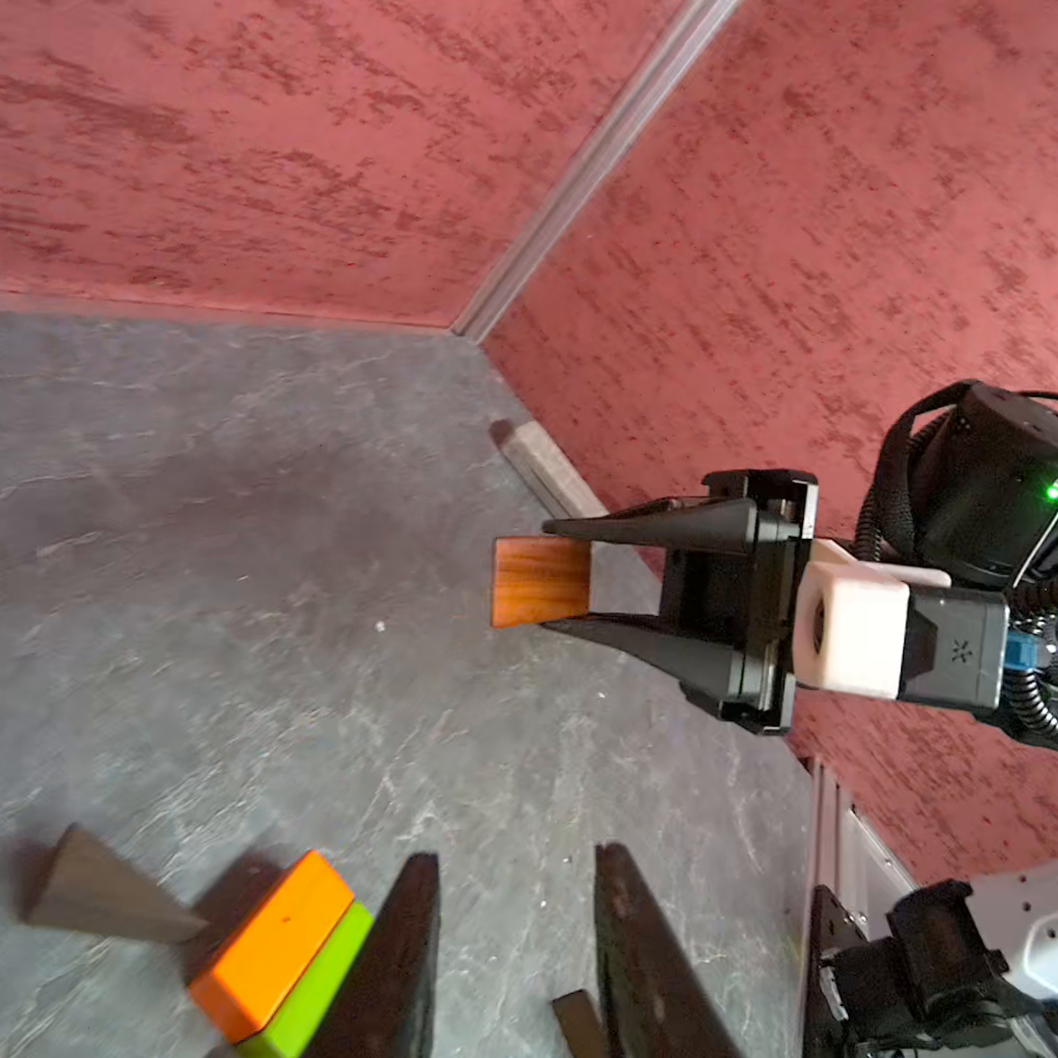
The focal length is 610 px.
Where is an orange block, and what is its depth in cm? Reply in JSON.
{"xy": [264, 959], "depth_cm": 24.7}
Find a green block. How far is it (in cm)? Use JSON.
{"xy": [294, 1016], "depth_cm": 24.3}
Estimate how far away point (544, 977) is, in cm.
36.1
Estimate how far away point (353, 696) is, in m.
0.386
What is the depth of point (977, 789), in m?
0.731
